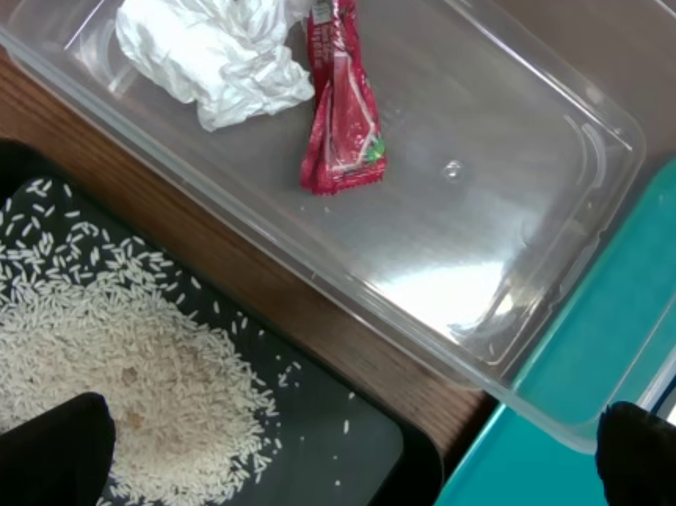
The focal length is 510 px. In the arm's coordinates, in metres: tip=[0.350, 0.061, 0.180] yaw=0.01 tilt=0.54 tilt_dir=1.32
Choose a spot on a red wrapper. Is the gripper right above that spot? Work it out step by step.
Red wrapper: pixel (344, 160)
Spot straight below the gripper: (303, 327)
Error right in the picture ≈ 0.016 m
Error up in the picture ≈ 0.085 m
Picture right, in the arm's axes = (cos(yaw), sin(yaw)) = (cos(0.01), sin(0.01)) = (1.000, 0.010)
Picture up, in the arm's axes = (-sin(yaw), cos(yaw)) = (-0.010, 1.000)
Move = error right · picture right + error up · picture up = 0.016 · (1.000, 0.010) + 0.085 · (-0.010, 1.000) = (0.015, 0.085) m
Goal = tip + move = (0.350, 0.061) + (0.015, 0.085) = (0.365, 0.146) m
Distance to move = √(0.015² + 0.085²) = 0.086 m
Lined up (within 0.02 m)? 0.086 ≥ 0.02, so no
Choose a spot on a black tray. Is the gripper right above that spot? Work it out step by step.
Black tray: pixel (381, 459)
Spot straight below the gripper: (303, 327)
Error right in the picture ≈ 0.043 m
Error up in the picture ≈ -0.072 m
Picture right, in the arm's axes = (cos(yaw), sin(yaw)) = (cos(0.01), sin(0.01)) = (1.000, 0.010)
Picture up, in the arm's axes = (-sin(yaw), cos(yaw)) = (-0.010, 1.000)
Move = error right · picture right + error up · picture up = 0.043 · (1.000, 0.010) + (-0.072) · (-0.010, 1.000) = (0.044, -0.072) m
Goal = tip + move = (0.350, 0.061) + (0.044, -0.072) = (0.394, -0.011) m
Distance to move = √(0.044² + (-0.072)²) = 0.084 m
Lined up (within 0.02 m)? 0.084 ≥ 0.02, so no
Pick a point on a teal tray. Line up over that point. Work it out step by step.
Teal tray: pixel (524, 478)
Spot straight below the gripper: (303, 327)
Error right in the picture ≈ 0.126 m
Error up in the picture ≈ -0.086 m
Picture right, in the arm's axes = (cos(yaw), sin(yaw)) = (cos(0.01), sin(0.01)) = (1.000, 0.010)
Picture up, in the arm's axes = (-sin(yaw), cos(yaw)) = (-0.010, 1.000)
Move = error right · picture right + error up · picture up = 0.126 · (1.000, 0.010) + (-0.086) · (-0.010, 1.000) = (0.127, -0.085) m
Goal = tip + move = (0.350, 0.061) + (0.127, -0.085) = (0.477, -0.024) m
Distance to move = √(0.127² + (-0.085)²) = 0.153 m
Lined up already (within 0.02 m)? 0.153 ≥ 0.02, so no
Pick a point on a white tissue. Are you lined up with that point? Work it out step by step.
White tissue: pixel (201, 38)
Spot straight below the gripper: (303, 327)
Error right in the picture ≈ -0.050 m
Error up in the picture ≈ 0.131 m
Picture right, in the arm's axes = (cos(yaw), sin(yaw)) = (cos(0.01), sin(0.01)) = (1.000, 0.010)
Picture up, in the arm's axes = (-sin(yaw), cos(yaw)) = (-0.010, 1.000)
Move = error right · picture right + error up · picture up = -0.050 · (1.000, 0.010) + 0.131 · (-0.010, 1.000) = (-0.051, 0.131) m
Goal = tip + move = (0.350, 0.061) + (-0.051, 0.131) = (0.299, 0.192) m
Distance to move = √((-0.051)² + 0.131²) = 0.141 m
Lined up (within 0.02 m)? 0.141 ≥ 0.02, so no
